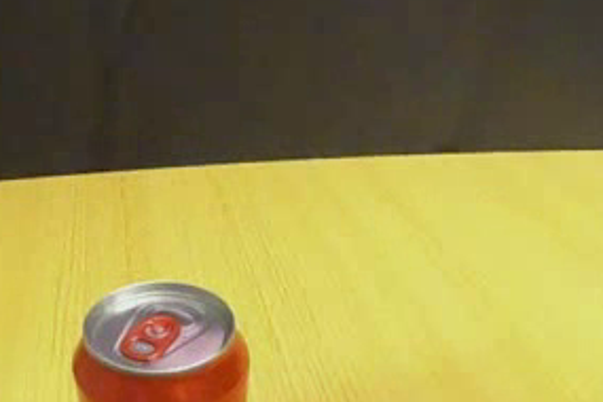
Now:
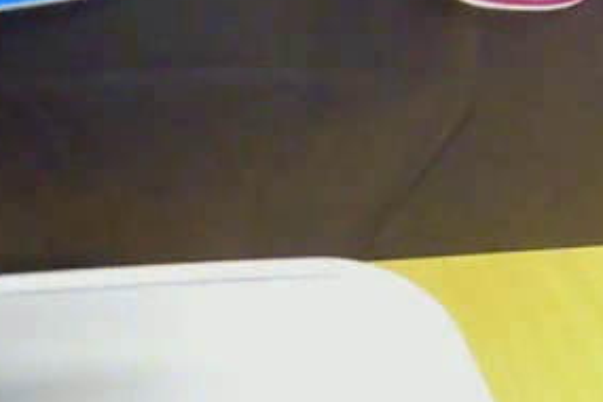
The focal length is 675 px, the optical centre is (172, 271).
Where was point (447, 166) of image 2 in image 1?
[151, 28]
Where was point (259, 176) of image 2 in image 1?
out of view
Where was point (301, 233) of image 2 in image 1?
[15, 125]
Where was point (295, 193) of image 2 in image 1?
out of view
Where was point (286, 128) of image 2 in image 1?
out of view
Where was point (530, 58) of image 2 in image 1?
out of view
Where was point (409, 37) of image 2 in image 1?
out of view
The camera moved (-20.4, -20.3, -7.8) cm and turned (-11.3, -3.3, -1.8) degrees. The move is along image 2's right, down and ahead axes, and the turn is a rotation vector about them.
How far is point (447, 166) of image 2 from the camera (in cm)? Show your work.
Match in image 1: (151, 28)
Lens distortion: too large to triangulate
Estimated depth: about 51.1 cm
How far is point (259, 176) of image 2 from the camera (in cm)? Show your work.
Match in image 1: out of view, so can't triangulate
Estimated depth: about 50.2 cm
